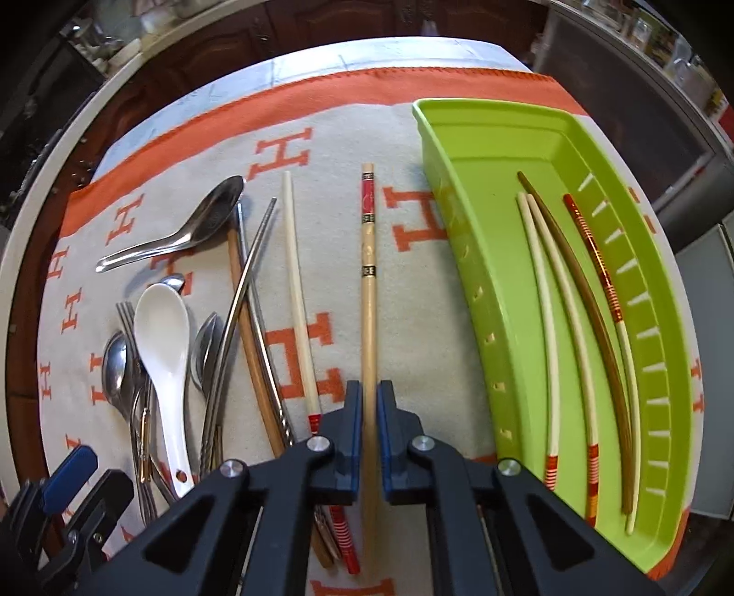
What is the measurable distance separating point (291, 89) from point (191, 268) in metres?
0.199

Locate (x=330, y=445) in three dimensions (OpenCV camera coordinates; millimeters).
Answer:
(-11, 39, 78)

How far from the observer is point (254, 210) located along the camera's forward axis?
0.526 ft

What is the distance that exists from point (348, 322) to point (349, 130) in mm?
144

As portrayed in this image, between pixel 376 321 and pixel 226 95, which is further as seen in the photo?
pixel 226 95

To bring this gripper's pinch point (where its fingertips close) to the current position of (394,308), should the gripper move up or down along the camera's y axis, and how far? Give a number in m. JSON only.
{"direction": "up", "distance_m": 0.040}

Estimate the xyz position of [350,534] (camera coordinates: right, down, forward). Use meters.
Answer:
(-0.009, 0.108, 0.108)

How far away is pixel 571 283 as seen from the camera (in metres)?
0.130

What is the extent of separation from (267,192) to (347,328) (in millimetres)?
107

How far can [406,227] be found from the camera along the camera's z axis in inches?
5.80

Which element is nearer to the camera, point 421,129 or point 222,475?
point 222,475

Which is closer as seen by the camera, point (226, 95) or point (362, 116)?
point (362, 116)

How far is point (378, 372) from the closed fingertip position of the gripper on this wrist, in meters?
0.011

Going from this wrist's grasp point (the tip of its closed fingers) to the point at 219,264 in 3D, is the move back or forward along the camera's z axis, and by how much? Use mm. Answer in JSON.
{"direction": "forward", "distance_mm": 23}

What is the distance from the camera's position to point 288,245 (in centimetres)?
14.9

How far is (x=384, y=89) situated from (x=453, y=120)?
11.1 cm

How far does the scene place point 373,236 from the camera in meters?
0.144

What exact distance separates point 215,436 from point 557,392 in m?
0.178

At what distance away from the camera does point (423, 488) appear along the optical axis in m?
0.066

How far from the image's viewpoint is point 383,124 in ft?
0.566

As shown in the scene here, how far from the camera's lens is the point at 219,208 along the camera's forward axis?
0.506 feet

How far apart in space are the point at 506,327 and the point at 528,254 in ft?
0.255

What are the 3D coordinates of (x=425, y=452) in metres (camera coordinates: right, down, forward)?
(0.017, 0.040, 0.075)

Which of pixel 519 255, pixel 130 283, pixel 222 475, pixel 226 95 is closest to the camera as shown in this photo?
pixel 222 475

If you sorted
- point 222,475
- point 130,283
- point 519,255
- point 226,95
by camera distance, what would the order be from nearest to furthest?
point 222,475
point 519,255
point 130,283
point 226,95

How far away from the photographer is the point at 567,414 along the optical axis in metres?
0.112

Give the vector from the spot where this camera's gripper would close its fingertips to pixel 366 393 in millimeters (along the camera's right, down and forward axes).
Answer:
(-2, -2, -7)
